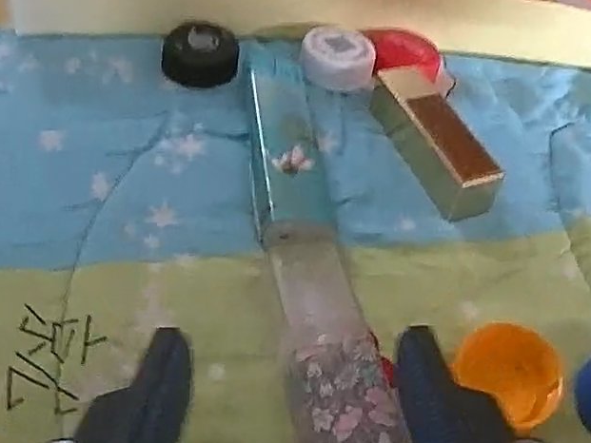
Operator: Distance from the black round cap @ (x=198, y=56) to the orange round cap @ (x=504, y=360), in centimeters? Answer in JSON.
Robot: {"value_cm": 14.7}
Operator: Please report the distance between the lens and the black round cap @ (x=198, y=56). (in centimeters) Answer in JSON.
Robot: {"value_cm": 21.0}
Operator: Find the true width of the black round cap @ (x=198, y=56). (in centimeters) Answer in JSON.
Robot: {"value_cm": 2.9}
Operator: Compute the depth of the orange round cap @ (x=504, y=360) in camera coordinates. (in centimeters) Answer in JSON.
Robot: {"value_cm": 14.5}
